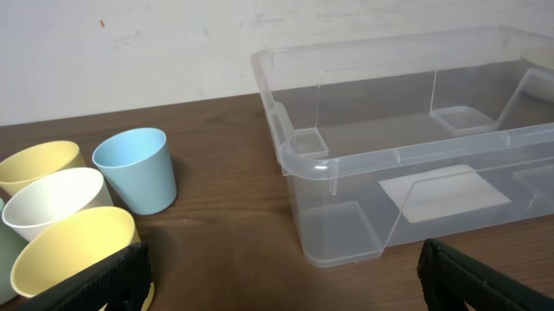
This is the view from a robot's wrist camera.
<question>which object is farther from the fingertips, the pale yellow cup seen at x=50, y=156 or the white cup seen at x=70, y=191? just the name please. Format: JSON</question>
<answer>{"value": "pale yellow cup"}</answer>
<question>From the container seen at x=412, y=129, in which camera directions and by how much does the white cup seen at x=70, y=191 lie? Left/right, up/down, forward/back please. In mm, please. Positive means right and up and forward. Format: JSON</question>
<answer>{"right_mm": -425, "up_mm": -79, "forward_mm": -162}</answer>
